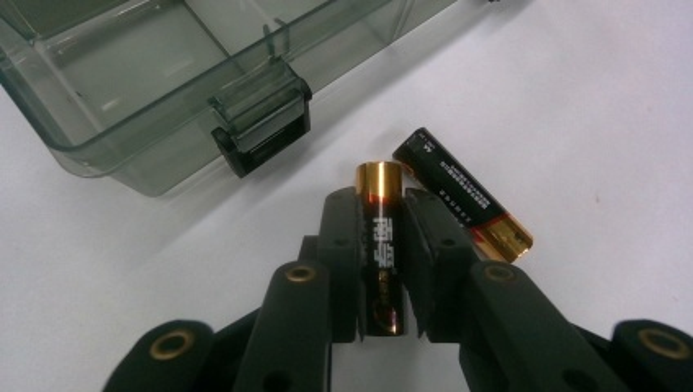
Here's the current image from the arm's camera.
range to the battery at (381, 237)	0.09 meters
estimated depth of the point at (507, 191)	0.13 meters
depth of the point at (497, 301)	0.06 meters
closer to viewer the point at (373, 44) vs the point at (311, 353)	the point at (311, 353)
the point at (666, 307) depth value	0.13 meters
